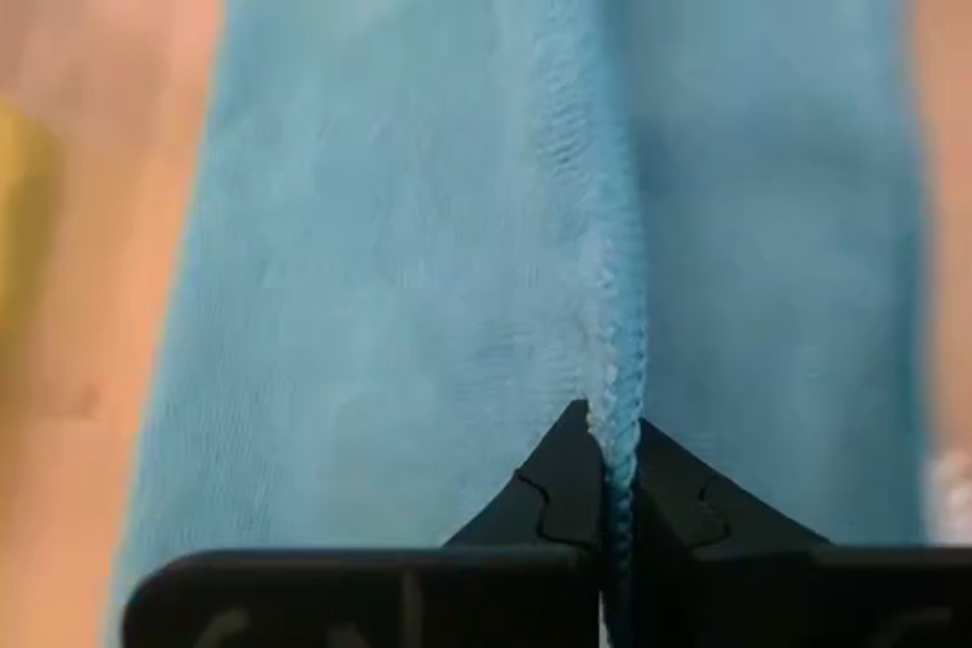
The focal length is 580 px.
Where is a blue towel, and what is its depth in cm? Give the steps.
Location: (456, 144)
Opposite edges: (171, 306), (915, 306)
Span in pixels = 915 - 171 = 744 px
Physical span ≈ 20.6 cm
Depth = focal length · physical span / span in pixels = 580 · 20.6 / 744 = 16.1 cm
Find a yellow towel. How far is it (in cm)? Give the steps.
Location: (8, 143)
Opposite edges: (10, 108), (10, 321)
Span in pixels = 321 - 108 = 213 px
Physical span ≈ 8.4 cm
Depth = focal length · physical span / span in pixels = 580 · 8.4 / 213 = 22.9 cm
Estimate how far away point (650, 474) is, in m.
0.075
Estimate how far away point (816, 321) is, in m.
0.124
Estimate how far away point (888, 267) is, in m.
0.125
